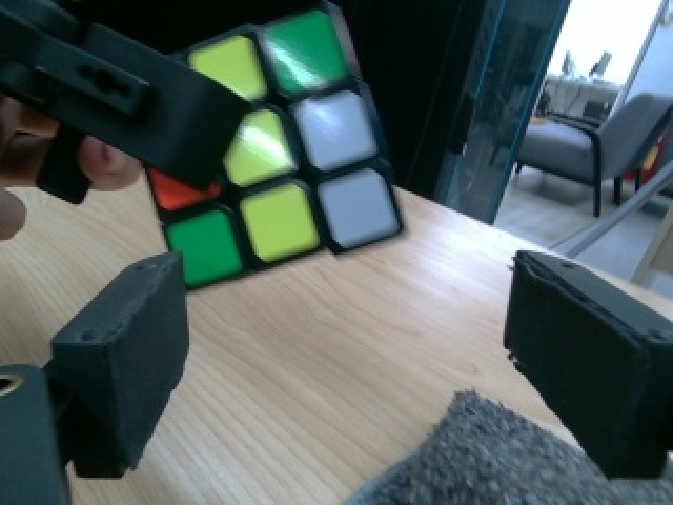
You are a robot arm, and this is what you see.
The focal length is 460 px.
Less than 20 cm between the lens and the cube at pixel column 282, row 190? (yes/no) yes
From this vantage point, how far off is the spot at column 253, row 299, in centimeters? 30.0 cm
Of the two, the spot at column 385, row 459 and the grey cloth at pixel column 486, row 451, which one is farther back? the spot at column 385, row 459
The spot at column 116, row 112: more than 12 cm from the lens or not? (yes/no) no
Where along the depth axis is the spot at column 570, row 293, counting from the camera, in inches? 3.8 in
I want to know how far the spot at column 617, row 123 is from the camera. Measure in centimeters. 296.5 cm
